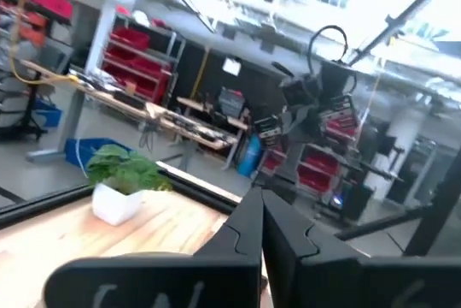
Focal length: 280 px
In reality, the small potted plant is 12.2 cm wide.
The camera is separated from the small potted plant by 45.9 cm.
